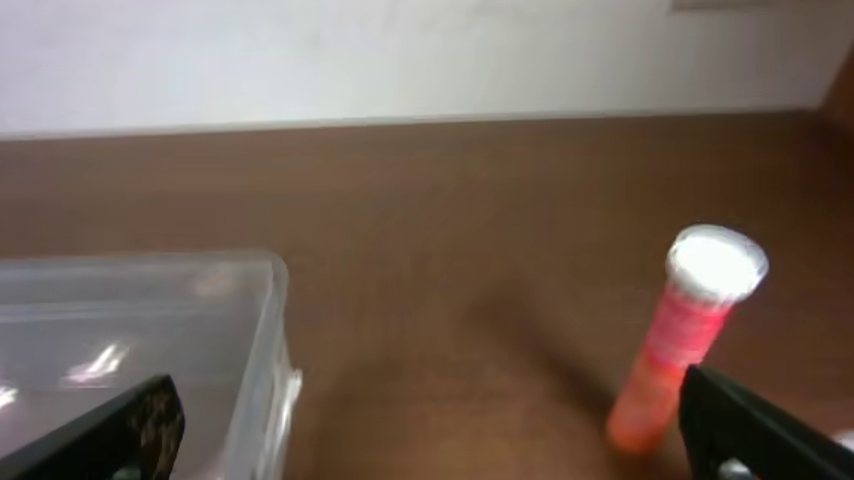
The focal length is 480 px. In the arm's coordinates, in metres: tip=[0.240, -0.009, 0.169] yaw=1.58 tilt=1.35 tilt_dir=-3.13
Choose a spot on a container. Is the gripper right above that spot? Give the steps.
Container: pixel (63, 329)
Where the gripper would land: below the image
Offset right in the image ≈ -0.214 m
Offset up in the image ≈ 0.138 m
Image right, in the arm's axes = (cos(yaw), sin(yaw)) = (cos(1.58), sin(1.58)) = (-0.009, 1.000)
Image up, in the arm's axes = (-sin(yaw), cos(yaw)) = (-1.000, -0.009)
Move = offset right * image right + offset up * image up = -0.214 * (-0.009, 1.000) + 0.138 * (-1.000, -0.009) = (-0.136, -0.215) m
New position = tip + move = (0.240, -0.009) + (-0.136, -0.215) = (0.104, -0.224) m
Length of the move = sqrt((-0.136)^2 + (-0.215)^2) = 0.254 m
Lined up (within 0.02 m)? 0.254 >= 0.02, so no
